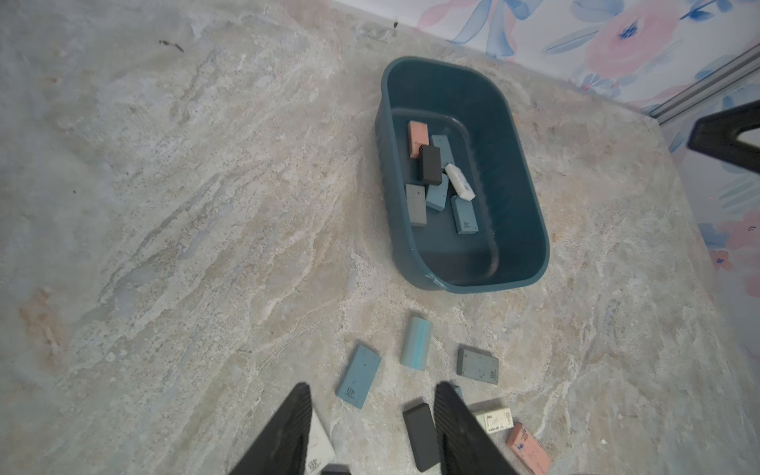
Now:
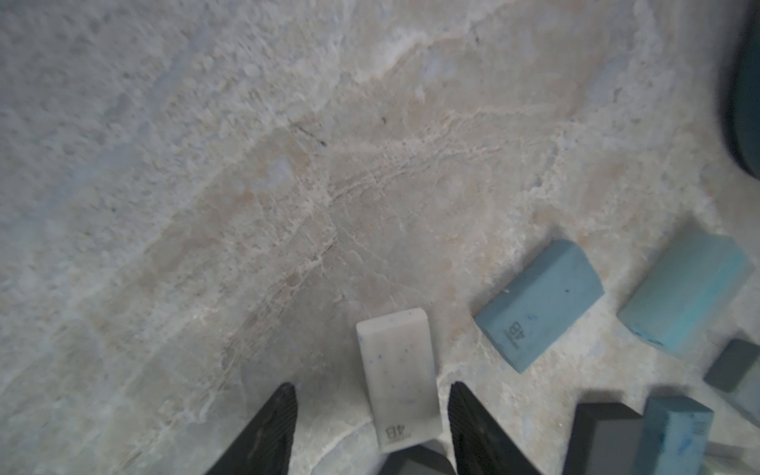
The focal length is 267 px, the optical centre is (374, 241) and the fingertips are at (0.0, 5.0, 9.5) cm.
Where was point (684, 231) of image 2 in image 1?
[410, 317]
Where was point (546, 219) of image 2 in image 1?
[351, 338]
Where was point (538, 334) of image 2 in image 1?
[360, 388]
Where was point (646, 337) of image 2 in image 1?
[418, 367]
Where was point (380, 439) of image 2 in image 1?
[307, 471]
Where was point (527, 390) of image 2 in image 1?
[375, 417]
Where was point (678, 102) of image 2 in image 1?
[382, 275]
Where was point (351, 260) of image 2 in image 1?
[273, 393]
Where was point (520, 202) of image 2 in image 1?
[337, 337]
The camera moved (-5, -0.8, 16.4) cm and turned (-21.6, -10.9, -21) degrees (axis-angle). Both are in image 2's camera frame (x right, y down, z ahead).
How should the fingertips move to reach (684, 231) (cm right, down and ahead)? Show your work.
Same point in image 1: (410, 317)
Lens distortion: small
Without the rotation = (410, 317) rotated by (21.6, 10.9, 21) degrees = (449, 234)
Disparity in x = 449 - 684 = -235 px
Pixels from centre = 449 - 374 = 75 px
Depth = (focal length * move right - pixels from centre * move ahead) / disparity = (267 * (-5) - 75 * 16.4) / (-235) = (-1335 - 1230) / (-235) = -2565 / (-235) = 10.9 cm
Right of the camera = (x - centre x) * depth / focal length = (684 - 374) * 10.9 / 267 = 12.7 cm
Down from the camera = (y - centre y) * depth / focal length = (231 - 241) * 10.9 / 267 = -0.4 cm
Offset = (right, down, depth) - fingertips = (12.7, -0.4, 10.9) - (0.0, 5.0, 9.5) = (12.7, -5.4, 1.4) cm
Between the fingers? no
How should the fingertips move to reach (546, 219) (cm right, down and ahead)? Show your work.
Same point in image 1: (351, 338)
Lens distortion: small
Without the rotation = (351, 338) rotated by (21.6, 10.9, 21) degrees = (388, 230)
Disparity in x = 388 - 546 = -158 px
Pixels from centre = 388 - 374 = 14 px
Depth = (focal length * move right - pixels from centre * move ahead) / disparity = (267 * (-5) - 14 * 16.4) / (-158) = (-1335 - 229.6) / (-158) = -1564.6 / (-158) = 9.9 cm
Right of the camera = (x - centre x) * depth / focal length = (546 - 374) * 9.9 / 267 = 6.4 cm
Down from the camera = (y - centre y) * depth / focal length = (219 - 241) * 9.9 / 267 = -0.8 cm
Offset = (right, down, depth) - fingertips = (6.4, -0.8, 9.9) - (0.0, 5.0, 9.5) = (6.4, -5.8, 0.4) cm
Between the fingers? no
